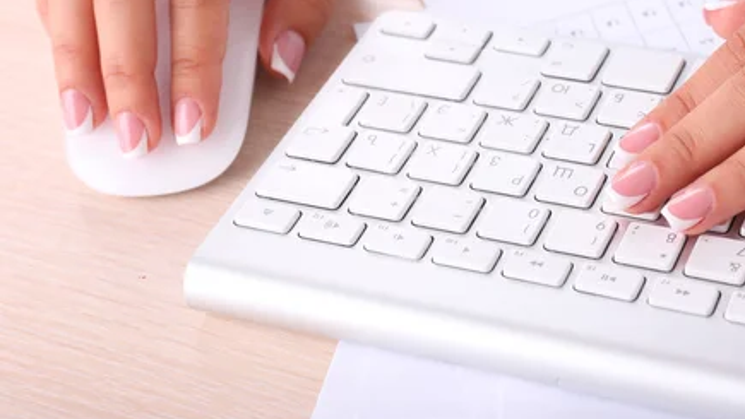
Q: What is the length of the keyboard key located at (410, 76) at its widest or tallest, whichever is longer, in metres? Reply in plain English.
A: Taking its longest dimension, the keyboard key located at (410, 76) measures about 0.039 meters.
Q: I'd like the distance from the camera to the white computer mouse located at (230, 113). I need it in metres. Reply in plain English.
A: The camera's distance to the white computer mouse located at (230, 113) comes out to 0.580 meters.
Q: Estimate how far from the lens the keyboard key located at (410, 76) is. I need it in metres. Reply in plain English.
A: The keyboard key located at (410, 76) is at a depth of 0.572 meters.
